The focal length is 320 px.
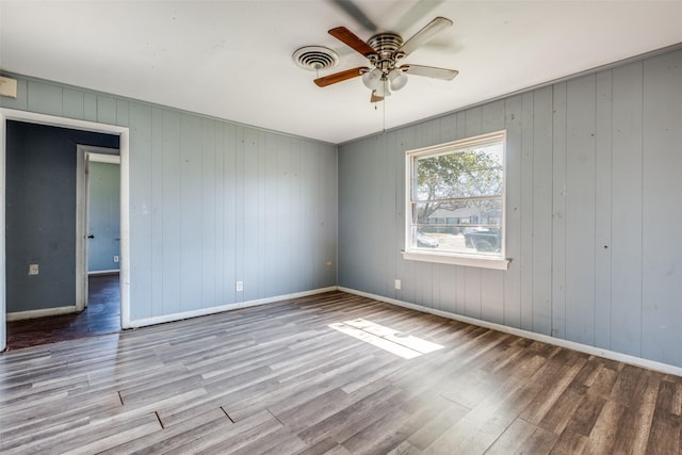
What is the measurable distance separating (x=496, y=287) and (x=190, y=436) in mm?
3038

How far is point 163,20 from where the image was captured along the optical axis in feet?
6.89

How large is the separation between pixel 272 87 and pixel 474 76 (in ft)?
6.22

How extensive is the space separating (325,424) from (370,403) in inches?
13.8

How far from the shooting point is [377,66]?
236 cm

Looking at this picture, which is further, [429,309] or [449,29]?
[429,309]

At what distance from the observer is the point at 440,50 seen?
7.95 ft

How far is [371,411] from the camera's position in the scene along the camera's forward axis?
1944 millimetres

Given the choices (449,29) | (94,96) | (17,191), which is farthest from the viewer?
(17,191)

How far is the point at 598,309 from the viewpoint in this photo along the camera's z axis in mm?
2736

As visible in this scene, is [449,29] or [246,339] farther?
[246,339]

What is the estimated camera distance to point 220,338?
315 cm

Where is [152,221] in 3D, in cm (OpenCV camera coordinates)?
(-212, -7, 356)

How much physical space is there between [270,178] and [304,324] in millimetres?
2139

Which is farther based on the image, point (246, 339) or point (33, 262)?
point (33, 262)

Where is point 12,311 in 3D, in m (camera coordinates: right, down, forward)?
(-3.89, 1.00, 3.73)

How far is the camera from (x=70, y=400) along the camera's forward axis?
6.73 feet

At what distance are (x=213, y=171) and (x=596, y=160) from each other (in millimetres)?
4037

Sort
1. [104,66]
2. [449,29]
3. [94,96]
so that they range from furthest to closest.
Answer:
[94,96] > [104,66] > [449,29]

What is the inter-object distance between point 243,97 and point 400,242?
265cm

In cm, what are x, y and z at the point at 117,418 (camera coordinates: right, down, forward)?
(-132, 112, 186)

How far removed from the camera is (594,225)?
2.76 m

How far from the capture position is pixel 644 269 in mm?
2525
